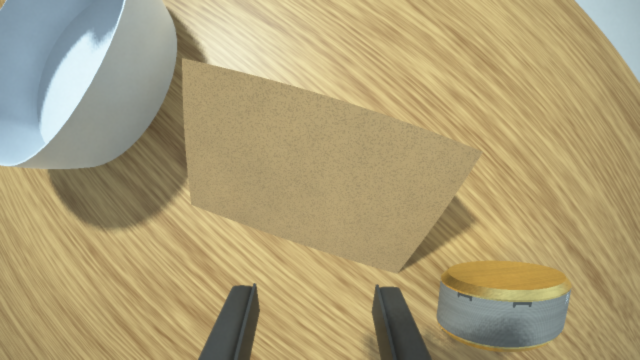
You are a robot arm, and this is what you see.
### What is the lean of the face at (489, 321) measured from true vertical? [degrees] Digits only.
48

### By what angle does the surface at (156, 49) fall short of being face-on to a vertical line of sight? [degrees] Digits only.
86

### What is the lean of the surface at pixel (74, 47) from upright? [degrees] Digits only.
90

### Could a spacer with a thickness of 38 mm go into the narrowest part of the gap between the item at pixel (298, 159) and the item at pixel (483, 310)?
No

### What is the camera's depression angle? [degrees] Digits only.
87

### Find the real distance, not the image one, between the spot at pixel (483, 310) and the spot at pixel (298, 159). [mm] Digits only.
123

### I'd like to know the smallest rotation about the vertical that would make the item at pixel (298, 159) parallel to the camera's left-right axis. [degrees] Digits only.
18

